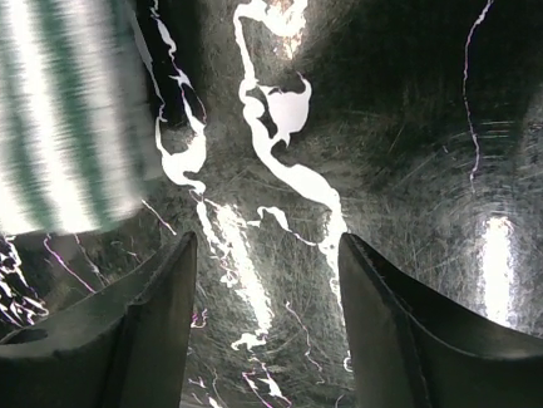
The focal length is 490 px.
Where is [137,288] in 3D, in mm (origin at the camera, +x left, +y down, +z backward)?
(28, 17, -102)

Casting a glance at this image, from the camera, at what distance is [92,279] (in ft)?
0.825

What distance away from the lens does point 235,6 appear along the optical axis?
0.129 meters

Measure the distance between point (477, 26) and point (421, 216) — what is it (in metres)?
0.061

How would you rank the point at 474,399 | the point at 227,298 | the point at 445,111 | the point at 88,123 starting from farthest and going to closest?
the point at 227,298, the point at 88,123, the point at 445,111, the point at 474,399

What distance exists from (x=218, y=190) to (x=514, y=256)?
0.099 m

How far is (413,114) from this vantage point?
0.432 ft

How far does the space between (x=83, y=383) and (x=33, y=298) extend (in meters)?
0.259

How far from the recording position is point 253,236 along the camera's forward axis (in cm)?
18.6

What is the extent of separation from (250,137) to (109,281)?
13.1 cm

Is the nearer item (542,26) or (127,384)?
(127,384)

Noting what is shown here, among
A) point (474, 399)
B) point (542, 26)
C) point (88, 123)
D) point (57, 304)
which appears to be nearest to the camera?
point (474, 399)

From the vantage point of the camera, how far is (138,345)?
0.087 m

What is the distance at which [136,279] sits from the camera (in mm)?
107

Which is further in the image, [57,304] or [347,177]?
[57,304]

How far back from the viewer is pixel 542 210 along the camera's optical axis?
13.7cm

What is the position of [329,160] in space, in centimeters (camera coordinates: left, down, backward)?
(-1.8, -1.4, -15.1)

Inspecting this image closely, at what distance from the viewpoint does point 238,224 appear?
0.185m

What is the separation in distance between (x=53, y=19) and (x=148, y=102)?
39 mm

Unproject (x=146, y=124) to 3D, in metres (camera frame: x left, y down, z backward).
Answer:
(0.043, -0.027, -0.166)

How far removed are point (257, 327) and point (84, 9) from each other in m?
0.150

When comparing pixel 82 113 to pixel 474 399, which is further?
pixel 82 113

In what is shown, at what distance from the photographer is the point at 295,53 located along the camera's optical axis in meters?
0.132
